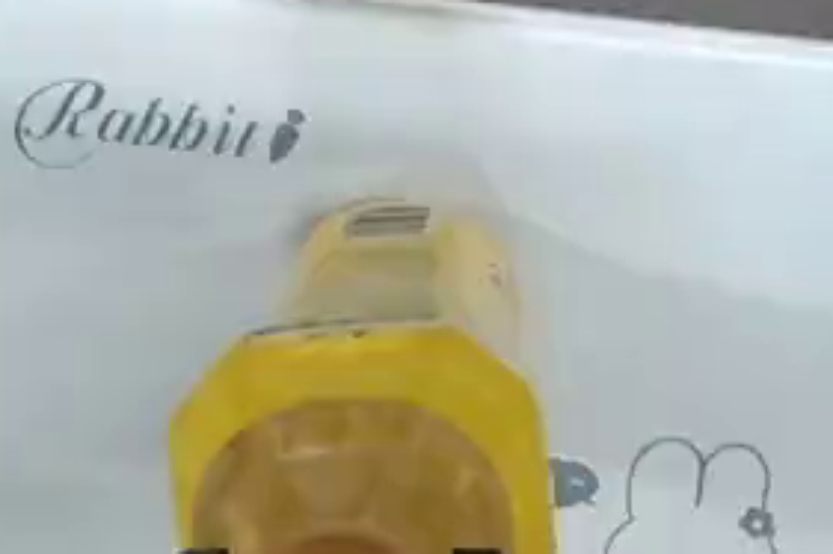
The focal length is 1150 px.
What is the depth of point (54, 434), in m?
0.35
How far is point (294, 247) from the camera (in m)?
0.34
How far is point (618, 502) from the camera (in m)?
0.35
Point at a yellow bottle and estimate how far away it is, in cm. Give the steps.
Location: (363, 436)
Opposite edges: (185, 540), (546, 491)
Apparent size = sqrt((546 - 185)**2 + (540 - 491)**2) = 364 px
Physical size ~ 5.8 cm
Distance = focal length * physical size / apparent size = 1150 * 5.8 / 364 = 18.3 cm
